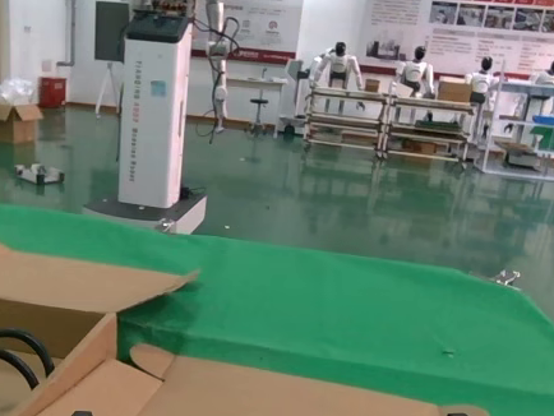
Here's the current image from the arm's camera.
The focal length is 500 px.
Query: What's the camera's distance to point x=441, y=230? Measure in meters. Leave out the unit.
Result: 3.71
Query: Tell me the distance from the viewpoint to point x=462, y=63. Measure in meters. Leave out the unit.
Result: 6.34
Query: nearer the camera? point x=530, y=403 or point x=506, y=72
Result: point x=530, y=403
